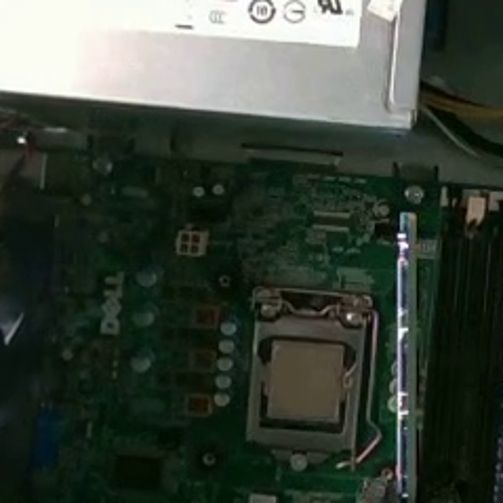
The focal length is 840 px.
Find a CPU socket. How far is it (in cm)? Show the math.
Position in the image: (314, 339)
Opposite edges: (308, 453), (316, 293)
Size in pixels = √((316 - 308)² + (453 - 293)²) = 160 px
True size ≈ 6.6 cm
Distance = focal length · true size / size in pixels = 840 · 6.6 / 160 = 34.6 cm
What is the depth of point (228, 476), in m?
0.35
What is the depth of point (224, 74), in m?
0.21
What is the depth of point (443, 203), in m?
0.35
